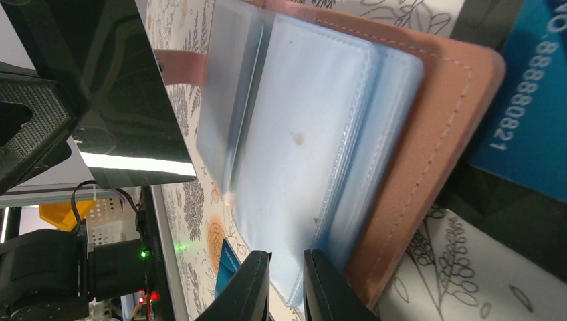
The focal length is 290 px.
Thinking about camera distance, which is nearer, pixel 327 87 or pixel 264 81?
pixel 327 87

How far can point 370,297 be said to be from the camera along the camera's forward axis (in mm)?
82

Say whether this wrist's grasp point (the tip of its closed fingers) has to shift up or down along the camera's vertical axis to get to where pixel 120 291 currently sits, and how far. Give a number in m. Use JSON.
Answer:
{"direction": "down", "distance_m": 0.110}

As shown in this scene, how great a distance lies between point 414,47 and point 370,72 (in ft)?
0.035

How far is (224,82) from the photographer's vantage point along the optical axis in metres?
0.144

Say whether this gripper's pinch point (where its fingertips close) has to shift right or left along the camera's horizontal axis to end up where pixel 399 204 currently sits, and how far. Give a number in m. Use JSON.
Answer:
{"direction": "right", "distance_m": 0.026}

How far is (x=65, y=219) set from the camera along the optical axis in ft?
2.205

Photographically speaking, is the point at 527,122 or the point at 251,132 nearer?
the point at 527,122

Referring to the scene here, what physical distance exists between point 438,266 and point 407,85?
4.3cm

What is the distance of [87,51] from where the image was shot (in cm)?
11.1

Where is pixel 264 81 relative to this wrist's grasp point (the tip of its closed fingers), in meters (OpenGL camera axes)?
(-0.009, 0.064, -0.011)

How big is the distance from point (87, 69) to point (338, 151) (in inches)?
4.18

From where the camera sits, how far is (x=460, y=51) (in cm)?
5.5

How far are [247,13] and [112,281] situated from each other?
32.2 centimetres

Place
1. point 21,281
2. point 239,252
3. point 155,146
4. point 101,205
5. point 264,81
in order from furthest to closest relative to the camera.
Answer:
1. point 101,205
2. point 21,281
3. point 239,252
4. point 155,146
5. point 264,81

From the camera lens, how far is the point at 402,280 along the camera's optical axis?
0.250ft

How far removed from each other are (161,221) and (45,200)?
1.445ft

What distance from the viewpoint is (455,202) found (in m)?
0.064

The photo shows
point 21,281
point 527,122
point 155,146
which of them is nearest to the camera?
point 527,122

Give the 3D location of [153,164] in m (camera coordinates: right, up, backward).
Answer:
(-0.062, -0.001, -0.136)

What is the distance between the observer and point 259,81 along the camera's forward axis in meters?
0.120

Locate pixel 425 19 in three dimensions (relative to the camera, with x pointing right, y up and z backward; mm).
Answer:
(34, 35, -68)

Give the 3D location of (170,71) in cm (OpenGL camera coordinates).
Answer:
(-6.8, 5.4, -17.0)

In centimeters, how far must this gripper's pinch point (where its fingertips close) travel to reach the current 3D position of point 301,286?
1.0

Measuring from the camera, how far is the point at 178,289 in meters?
0.294
